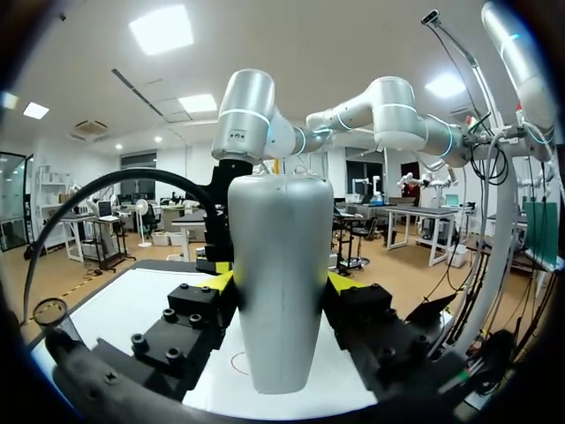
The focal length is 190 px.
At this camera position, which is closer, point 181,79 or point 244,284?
point 244,284

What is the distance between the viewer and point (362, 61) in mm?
1642

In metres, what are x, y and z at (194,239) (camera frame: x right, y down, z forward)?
(-1.874, 0.708, 3.645)

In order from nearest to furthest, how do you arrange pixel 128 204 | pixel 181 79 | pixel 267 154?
pixel 267 154 → pixel 181 79 → pixel 128 204

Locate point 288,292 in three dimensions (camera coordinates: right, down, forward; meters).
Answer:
(0.003, 0.041, 0.083)

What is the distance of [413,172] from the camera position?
5029 millimetres

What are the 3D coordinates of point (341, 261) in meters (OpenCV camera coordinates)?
(0.809, 0.758, 2.401)

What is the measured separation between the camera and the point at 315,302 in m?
0.09

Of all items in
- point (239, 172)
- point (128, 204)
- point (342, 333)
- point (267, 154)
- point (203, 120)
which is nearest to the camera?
point (342, 333)

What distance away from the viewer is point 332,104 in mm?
3005

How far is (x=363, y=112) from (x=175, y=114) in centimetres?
372.0

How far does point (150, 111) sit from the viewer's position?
250.3cm

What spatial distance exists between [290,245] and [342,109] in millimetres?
586

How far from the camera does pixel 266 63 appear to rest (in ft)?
6.00

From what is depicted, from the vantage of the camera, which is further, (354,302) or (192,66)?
(192,66)

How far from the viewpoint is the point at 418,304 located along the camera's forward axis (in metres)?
1.22

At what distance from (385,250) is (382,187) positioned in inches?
126.29

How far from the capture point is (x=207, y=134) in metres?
4.17

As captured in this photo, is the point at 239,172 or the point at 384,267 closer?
the point at 239,172

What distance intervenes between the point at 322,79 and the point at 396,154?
4690 mm

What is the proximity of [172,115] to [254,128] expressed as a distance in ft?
12.30

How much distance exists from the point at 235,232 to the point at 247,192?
0.071 feet

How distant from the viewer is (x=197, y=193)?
0.10 m
